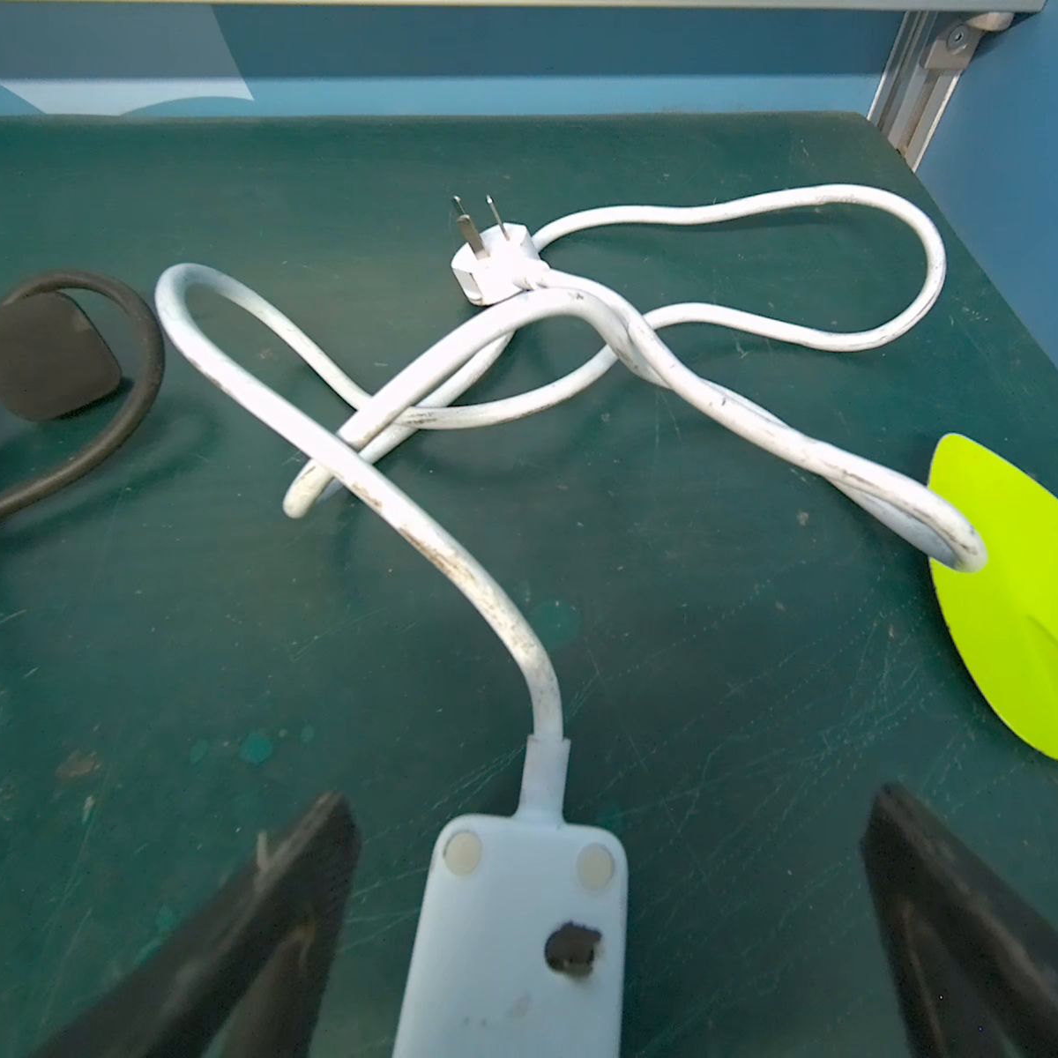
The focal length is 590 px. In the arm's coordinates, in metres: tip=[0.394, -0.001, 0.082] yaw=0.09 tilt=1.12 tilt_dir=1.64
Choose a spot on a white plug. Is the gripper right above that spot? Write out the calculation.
White plug: at (495, 266)
Where the gripper would land: (594, 863)
Error right in the picture ≈ -0.044 m
Error up in the picture ≈ 0.210 m
Picture right, in the arm's axes = (cos(yaw), sin(yaw)) = (cos(0.09), sin(0.09)) = (0.996, 0.090)
Picture up, in the arm's axes = (-sin(yaw), cos(yaw)) = (-0.090, 0.996)
Move = error right × picture right + error up × picture up = -0.044 × (0.996, 0.090) + 0.210 × (-0.090, 0.996) = (-0.063, 0.205) m
New position = tip + move = (0.394, -0.001) + (-0.063, 0.205) = (0.331, 0.204) m
Distance to move = √((-0.063)² + 0.205²) = 0.214 m
Lined up (within 0.02 m)? 0.214 ≥ 0.02, so no
